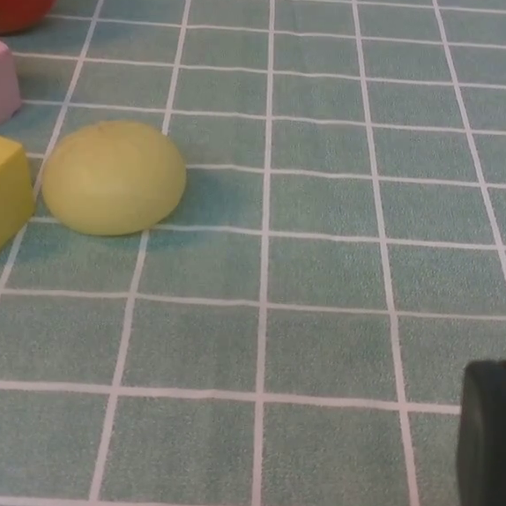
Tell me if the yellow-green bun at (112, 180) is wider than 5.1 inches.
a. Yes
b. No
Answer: b.
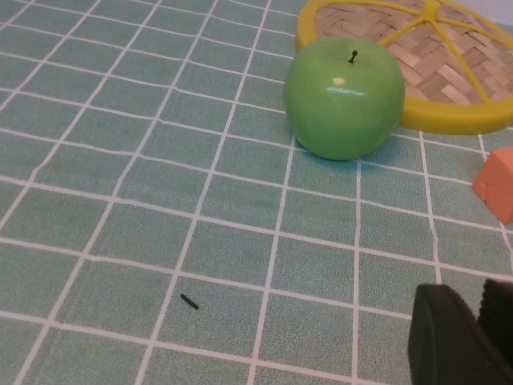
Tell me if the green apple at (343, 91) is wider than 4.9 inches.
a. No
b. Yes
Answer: a.
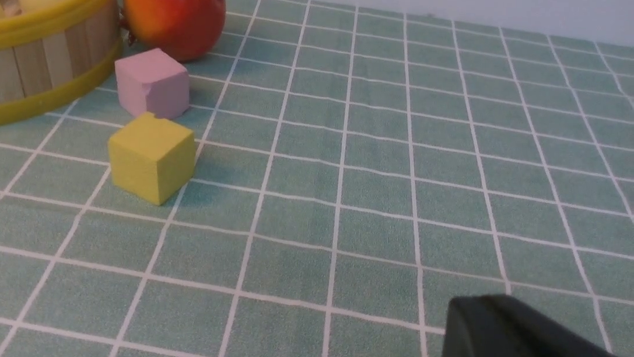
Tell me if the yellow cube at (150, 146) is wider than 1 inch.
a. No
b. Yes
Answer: b.
